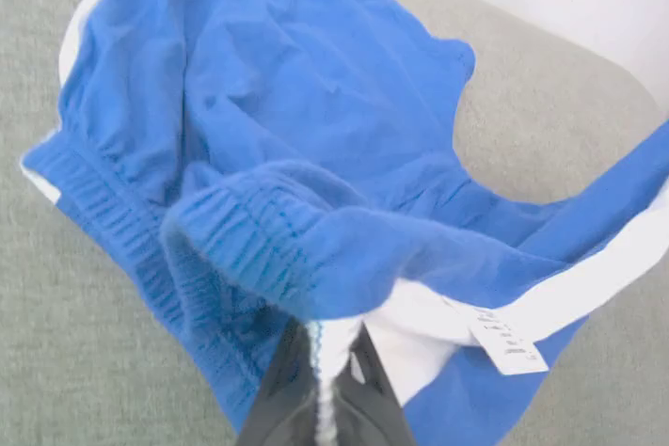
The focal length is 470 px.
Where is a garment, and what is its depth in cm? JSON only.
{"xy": [187, 176], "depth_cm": 17.1}
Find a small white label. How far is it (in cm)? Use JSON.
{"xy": [514, 352], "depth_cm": 13.4}
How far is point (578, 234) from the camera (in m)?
0.200
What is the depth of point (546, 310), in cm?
15.6
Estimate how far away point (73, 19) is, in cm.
20.5
